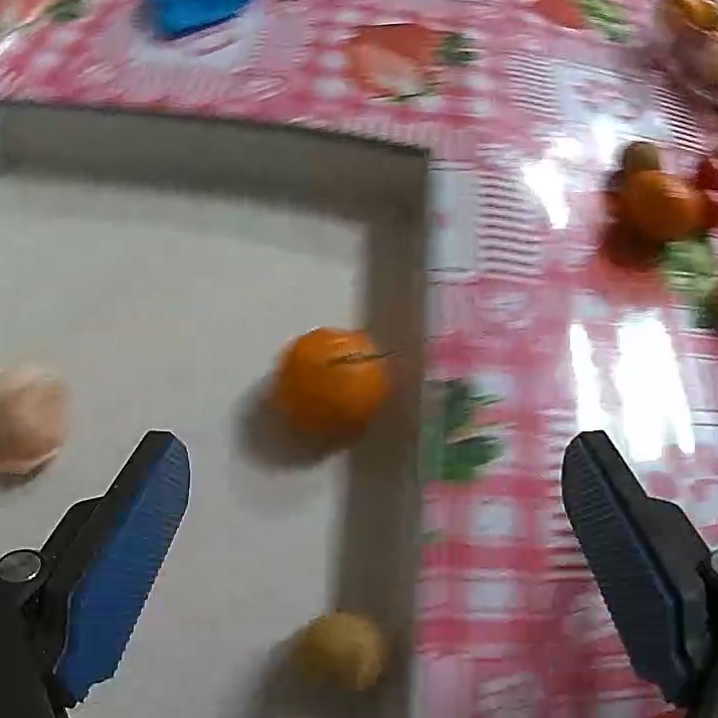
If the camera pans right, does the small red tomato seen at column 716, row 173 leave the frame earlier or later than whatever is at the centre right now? Later.
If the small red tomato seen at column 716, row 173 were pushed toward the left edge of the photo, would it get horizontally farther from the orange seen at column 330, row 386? No.
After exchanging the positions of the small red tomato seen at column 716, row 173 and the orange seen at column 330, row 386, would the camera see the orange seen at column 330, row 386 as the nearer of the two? No.
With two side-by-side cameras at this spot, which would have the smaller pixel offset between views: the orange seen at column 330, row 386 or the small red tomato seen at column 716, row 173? The small red tomato.
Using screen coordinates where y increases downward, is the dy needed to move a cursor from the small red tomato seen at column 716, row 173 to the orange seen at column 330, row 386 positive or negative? Positive.
